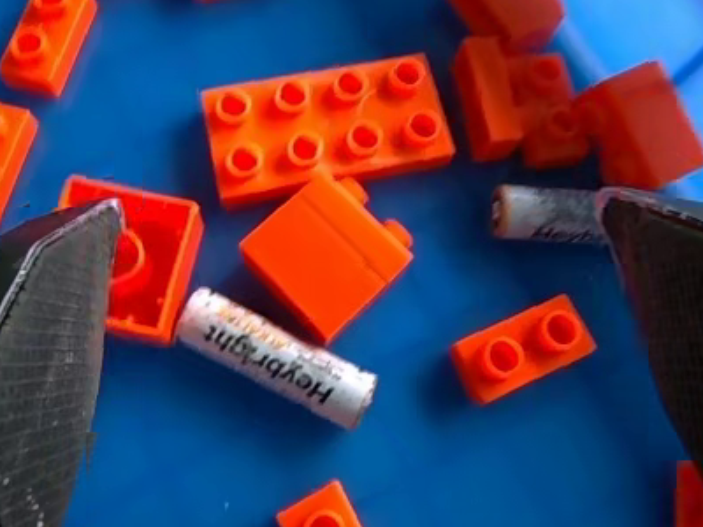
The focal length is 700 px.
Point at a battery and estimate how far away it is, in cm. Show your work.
Position in the image: (218, 327)
Opposite edges: (183, 310), (368, 406)
Apparent size = √((368 - 183)² + (406 - 310)²) = 208 px
Real size ≈ 4.5 cm
Distance = focal length × real size / apparent size = 700 × 4.5 / 208 = 15.1 cm
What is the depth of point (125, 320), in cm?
15.3
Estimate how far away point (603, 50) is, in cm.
18.6
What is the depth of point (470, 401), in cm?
15.8
